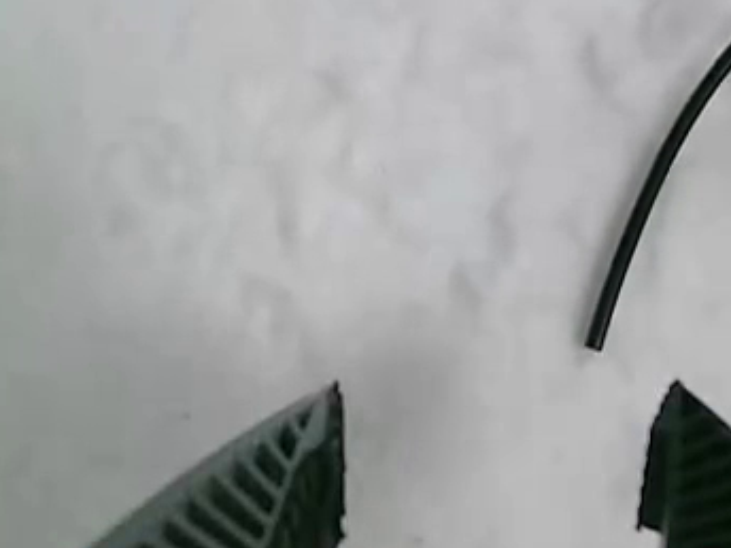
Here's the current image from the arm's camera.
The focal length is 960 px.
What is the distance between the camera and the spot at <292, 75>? 18.9 centimeters
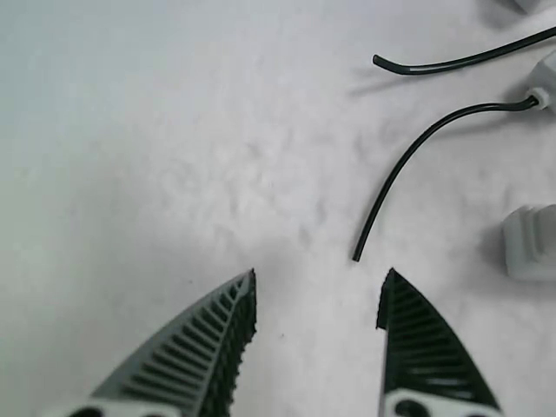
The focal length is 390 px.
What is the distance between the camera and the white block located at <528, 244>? 15.1 centimeters
